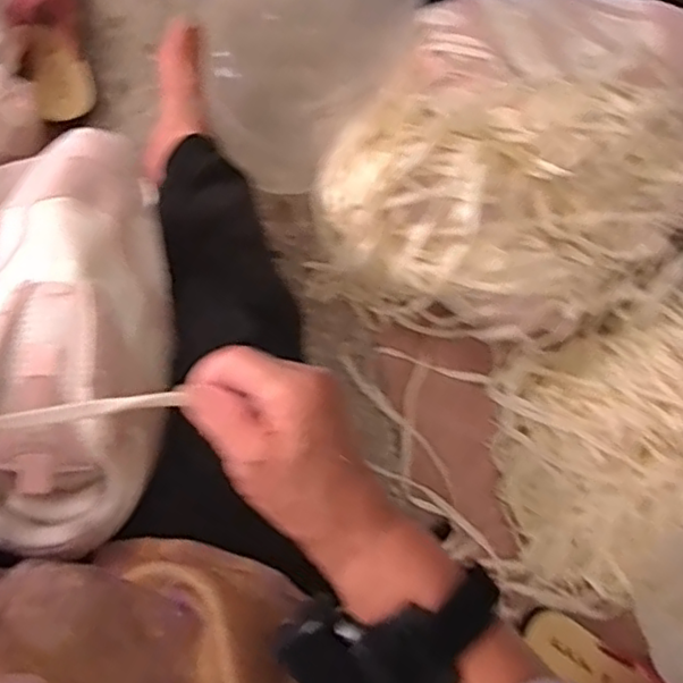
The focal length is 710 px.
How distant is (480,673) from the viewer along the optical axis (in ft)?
0.995

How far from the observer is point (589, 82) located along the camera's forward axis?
68.5cm

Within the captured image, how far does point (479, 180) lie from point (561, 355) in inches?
11.49

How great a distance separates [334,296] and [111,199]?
1.423ft

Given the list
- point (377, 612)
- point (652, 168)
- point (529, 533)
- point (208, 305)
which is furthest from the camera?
point (529, 533)

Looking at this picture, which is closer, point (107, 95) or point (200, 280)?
point (200, 280)

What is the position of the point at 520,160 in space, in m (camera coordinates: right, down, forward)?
(0.176, -0.182, 0.719)

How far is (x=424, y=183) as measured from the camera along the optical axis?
2.221ft

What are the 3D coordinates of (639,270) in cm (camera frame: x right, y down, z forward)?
(32.9, -8.3, 83.5)

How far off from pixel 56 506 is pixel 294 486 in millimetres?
191

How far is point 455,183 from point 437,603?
0.455m

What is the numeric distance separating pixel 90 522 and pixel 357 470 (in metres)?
0.180

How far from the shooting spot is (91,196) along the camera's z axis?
0.434 m

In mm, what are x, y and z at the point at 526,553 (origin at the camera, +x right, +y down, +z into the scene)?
(197, 225, 833)

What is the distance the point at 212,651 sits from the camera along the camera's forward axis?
1.154 feet

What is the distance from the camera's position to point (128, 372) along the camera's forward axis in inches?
16.83

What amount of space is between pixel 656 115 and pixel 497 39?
170 millimetres

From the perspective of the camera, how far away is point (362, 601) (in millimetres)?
320

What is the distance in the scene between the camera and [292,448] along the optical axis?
324 mm

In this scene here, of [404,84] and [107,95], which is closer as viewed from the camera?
[404,84]

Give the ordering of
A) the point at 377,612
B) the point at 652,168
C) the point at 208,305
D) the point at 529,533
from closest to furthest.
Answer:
1. the point at 377,612
2. the point at 208,305
3. the point at 652,168
4. the point at 529,533

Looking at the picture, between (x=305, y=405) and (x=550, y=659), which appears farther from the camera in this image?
(x=550, y=659)

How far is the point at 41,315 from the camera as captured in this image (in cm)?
41.5
